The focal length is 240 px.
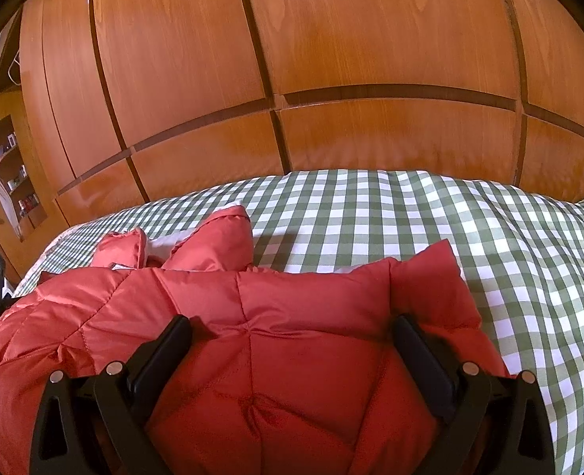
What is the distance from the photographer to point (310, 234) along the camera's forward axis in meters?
0.29

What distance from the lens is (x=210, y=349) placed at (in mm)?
103

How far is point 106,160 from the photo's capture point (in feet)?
1.49

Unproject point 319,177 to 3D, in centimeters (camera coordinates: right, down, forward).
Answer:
(4.3, -9.6, 38.2)

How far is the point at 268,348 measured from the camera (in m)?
0.11

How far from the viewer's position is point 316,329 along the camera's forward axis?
0.359 ft

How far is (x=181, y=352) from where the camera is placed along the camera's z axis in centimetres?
9.4

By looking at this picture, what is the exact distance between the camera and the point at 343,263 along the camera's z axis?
243mm

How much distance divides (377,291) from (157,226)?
42.5 centimetres

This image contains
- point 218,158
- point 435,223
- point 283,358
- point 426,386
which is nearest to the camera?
point 426,386

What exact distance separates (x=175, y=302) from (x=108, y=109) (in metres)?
0.52

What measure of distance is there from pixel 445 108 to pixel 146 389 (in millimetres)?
424

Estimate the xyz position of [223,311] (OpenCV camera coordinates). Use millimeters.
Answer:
(-36, 38, 119)

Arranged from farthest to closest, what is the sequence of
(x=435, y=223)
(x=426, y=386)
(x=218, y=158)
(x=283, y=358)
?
(x=218, y=158) > (x=435, y=223) > (x=283, y=358) > (x=426, y=386)

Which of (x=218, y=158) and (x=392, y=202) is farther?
(x=218, y=158)

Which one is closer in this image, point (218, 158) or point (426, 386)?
point (426, 386)

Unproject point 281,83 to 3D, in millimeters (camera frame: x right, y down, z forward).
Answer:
(-15, -227, 308)

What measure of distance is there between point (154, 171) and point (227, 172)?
0.18m

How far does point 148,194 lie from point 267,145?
1.061 feet

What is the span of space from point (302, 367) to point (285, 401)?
1.7cm

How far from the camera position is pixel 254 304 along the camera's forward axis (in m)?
0.12

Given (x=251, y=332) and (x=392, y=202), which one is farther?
(x=392, y=202)

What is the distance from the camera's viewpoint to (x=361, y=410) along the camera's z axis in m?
0.08
